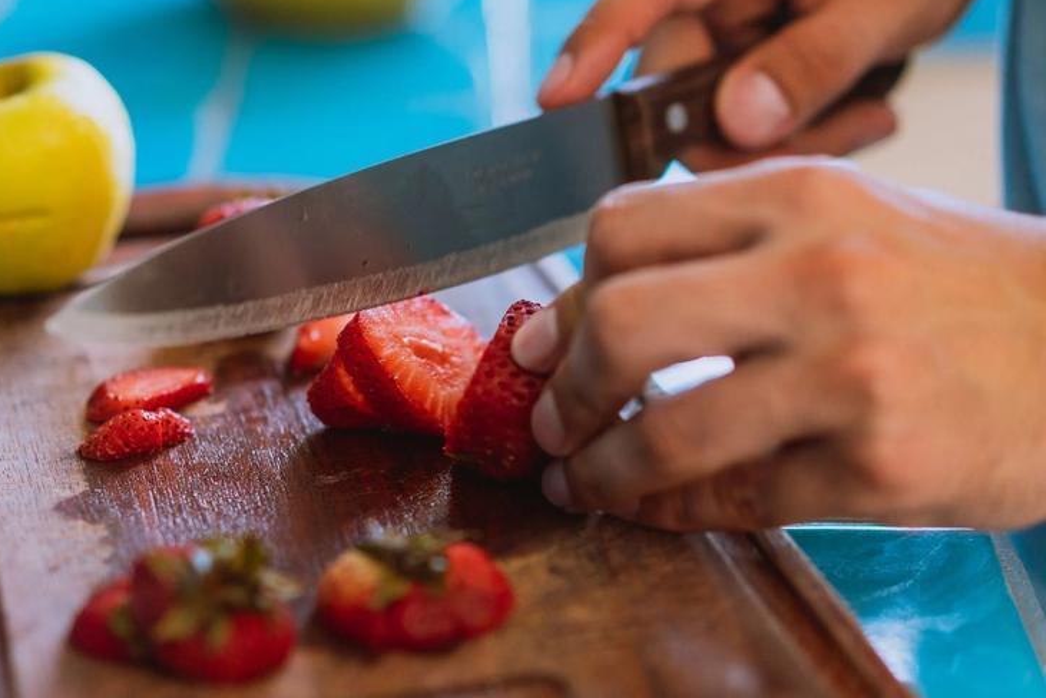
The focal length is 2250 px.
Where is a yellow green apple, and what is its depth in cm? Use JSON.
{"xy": [15, 171], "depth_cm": 73.1}
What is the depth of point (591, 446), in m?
0.59
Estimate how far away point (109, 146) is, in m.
0.75
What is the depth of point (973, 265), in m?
0.56
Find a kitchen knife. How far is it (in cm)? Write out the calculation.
Position in the image: (409, 218)
Edge pixels: (59, 333), (896, 69)
Size in pixels = sqrt((896 - 59)^2 + (333 - 69)^2) = 878 px
True size ≈ 26.6 cm
Depth = focal length * true size / size in pixels = 2250 * 26.6 / 878 = 68.2 cm
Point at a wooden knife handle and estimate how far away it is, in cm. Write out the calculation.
Position in the image: (692, 112)
Edge pixels: (621, 126), (904, 69)
Size in pixels = sqrt((904 - 621)^2 + (126 - 69)^2) = 289 px
True size ≈ 9.2 cm
Depth = focal length * true size / size in pixels = 2250 * 9.2 / 289 = 71.6 cm
